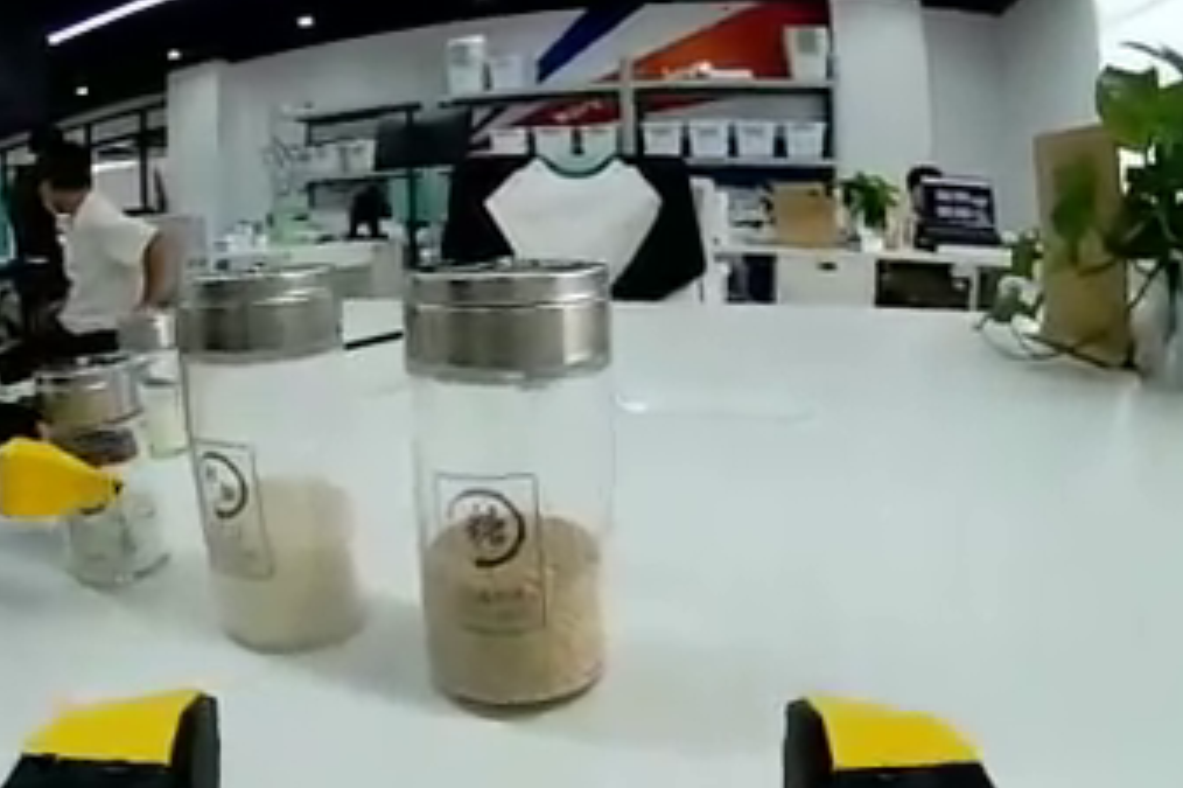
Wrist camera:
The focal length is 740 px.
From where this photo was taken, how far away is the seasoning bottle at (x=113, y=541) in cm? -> 25.5 centimetres.
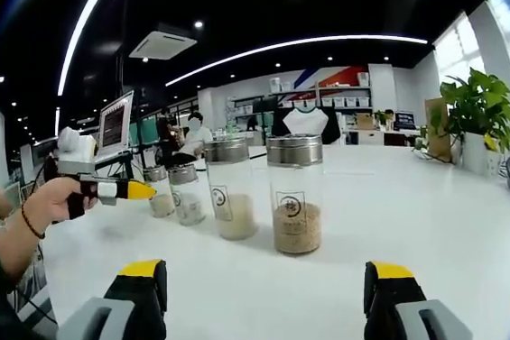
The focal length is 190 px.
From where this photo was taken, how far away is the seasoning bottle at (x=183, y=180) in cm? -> 25.3 centimetres.
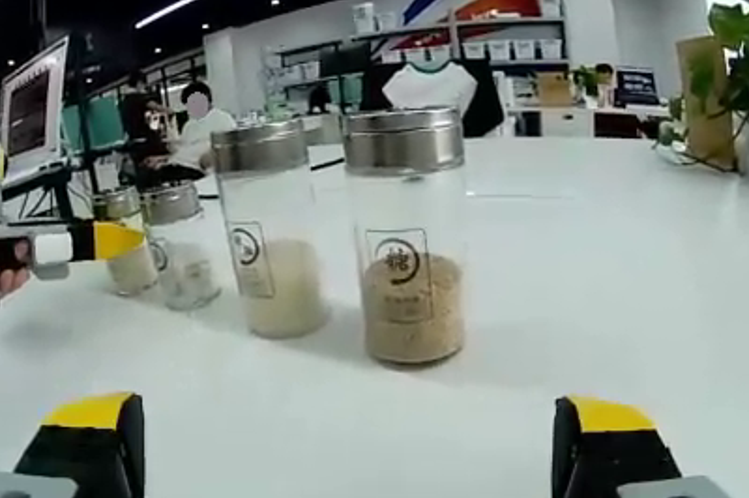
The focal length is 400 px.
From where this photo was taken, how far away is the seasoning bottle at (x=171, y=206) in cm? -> 24.7 centimetres.
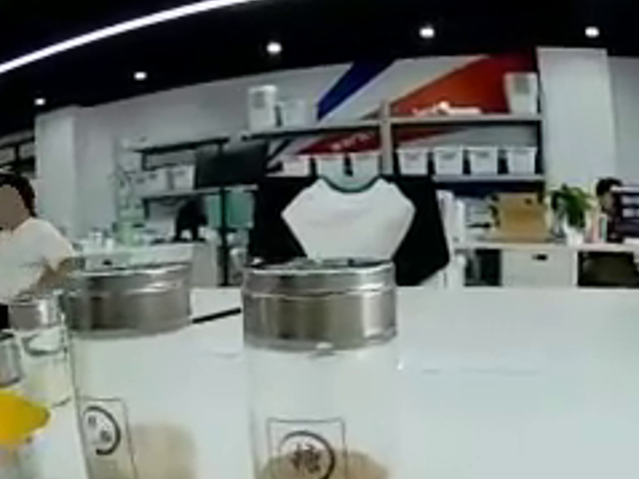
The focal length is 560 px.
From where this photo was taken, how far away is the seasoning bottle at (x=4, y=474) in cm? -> 25.8 centimetres.
